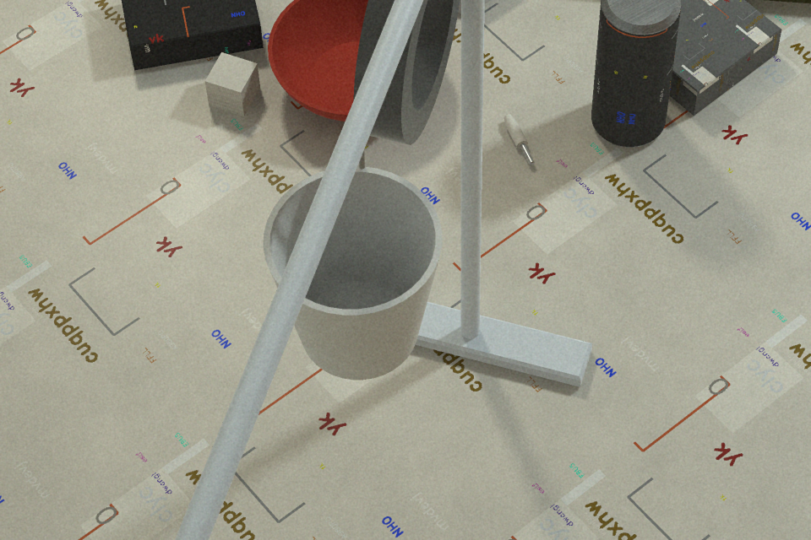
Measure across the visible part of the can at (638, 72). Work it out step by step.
Real size ≈ 5.3 cm
Endpoints: (594, 68), (672, 75)
Apparent size = sqrt((672 - 594)^2 + (75 - 68)^2) = 78 px
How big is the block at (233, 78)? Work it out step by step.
Real size ≈ 3.9 cm
Endpoints: (224, 110), (240, 58)
Apparent size = sqrt((240 - 224)^2 + (110 - 58)^2) = 54 px
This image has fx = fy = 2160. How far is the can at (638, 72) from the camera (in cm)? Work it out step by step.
Distance from the camera = focal length * real size / apparent size = 2160 * 5.3 / 78 = 146.8 cm
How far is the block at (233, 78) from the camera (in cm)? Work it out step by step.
Distance from the camera = focal length * real size / apparent size = 2160 * 3.9 / 54 = 156.0 cm
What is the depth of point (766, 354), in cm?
143.1
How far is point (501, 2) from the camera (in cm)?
160.1
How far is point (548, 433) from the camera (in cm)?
140.2
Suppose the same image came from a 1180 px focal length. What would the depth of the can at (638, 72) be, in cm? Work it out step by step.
Distance from the camera = focal length * real size / apparent size = 1180 * 5.3 / 78 = 80.2 cm
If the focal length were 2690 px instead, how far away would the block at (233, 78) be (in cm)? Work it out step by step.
Distance from the camera = focal length * real size / apparent size = 2690 * 3.9 / 54 = 194.3 cm
